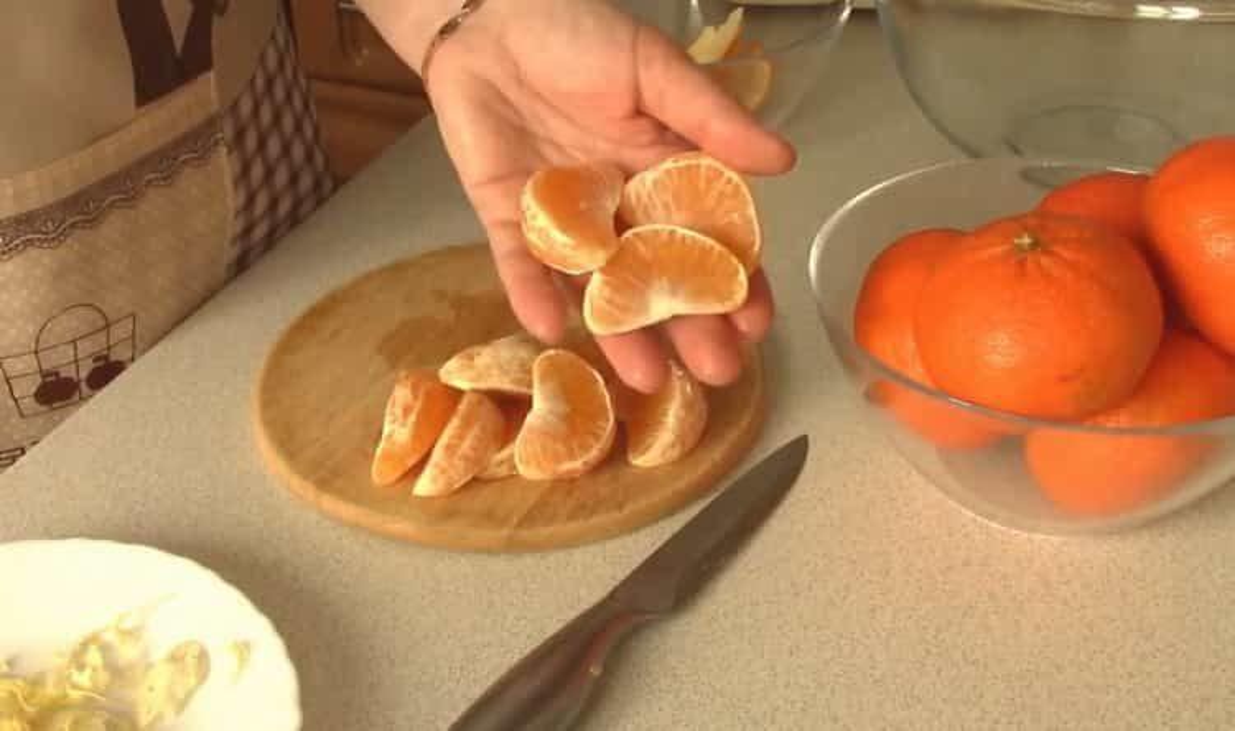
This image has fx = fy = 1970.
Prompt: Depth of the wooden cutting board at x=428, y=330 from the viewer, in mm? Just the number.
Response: 729

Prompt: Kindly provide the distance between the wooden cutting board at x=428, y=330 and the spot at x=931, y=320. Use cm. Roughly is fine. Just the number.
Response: 21

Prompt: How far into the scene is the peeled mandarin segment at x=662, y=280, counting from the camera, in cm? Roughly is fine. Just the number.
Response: 64

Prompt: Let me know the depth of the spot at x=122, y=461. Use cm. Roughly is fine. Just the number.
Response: 68

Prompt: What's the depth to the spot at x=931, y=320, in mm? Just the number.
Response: 606

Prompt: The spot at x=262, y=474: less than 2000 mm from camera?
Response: Yes.

